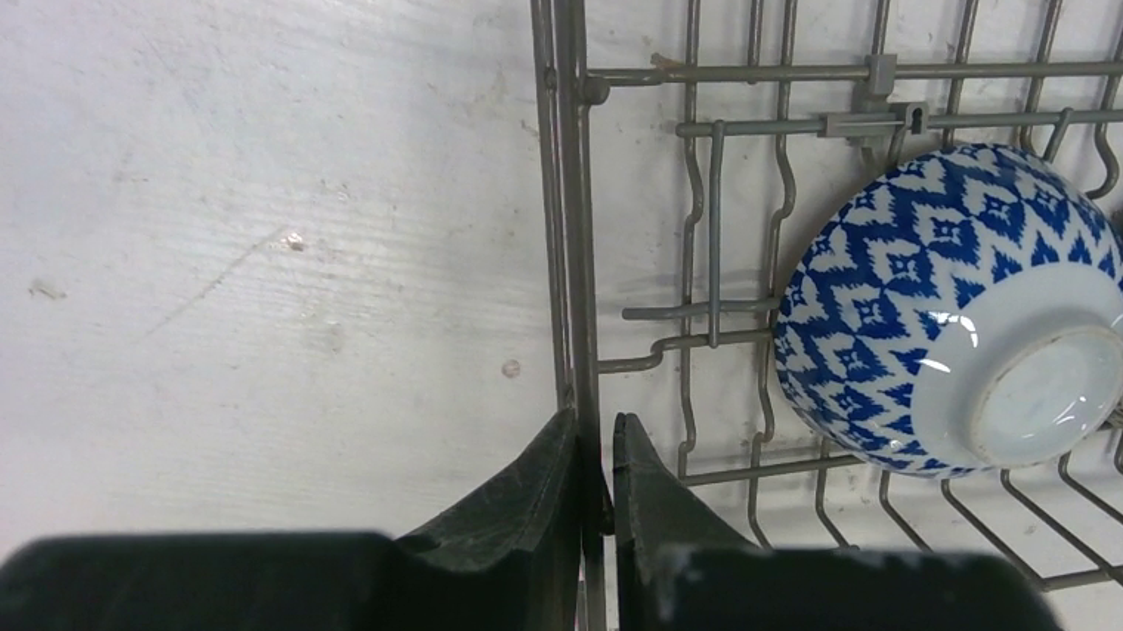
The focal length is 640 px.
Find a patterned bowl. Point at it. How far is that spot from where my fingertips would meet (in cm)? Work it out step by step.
Where the fingertips would meet: at (601, 423), depth ≈ 14.9 cm
Patterned bowl: at (955, 309), depth ≈ 17.2 cm
Ahead = object depth - fingertip depth = 17.2 - 14.9 = 2.3 cm
Right of the fingertips ≈ 9.5 cm
Down from the fingertips ≈ -2.8 cm
Straight-line distance = √(ahead² + right² + down²) = √(2.3² + 9.5² + (-2.8)²) = 10.2 cm
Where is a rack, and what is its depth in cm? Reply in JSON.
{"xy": [577, 87], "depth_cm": 18.1}
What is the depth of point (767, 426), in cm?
24.6
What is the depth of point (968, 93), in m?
0.20
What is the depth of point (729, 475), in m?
0.25
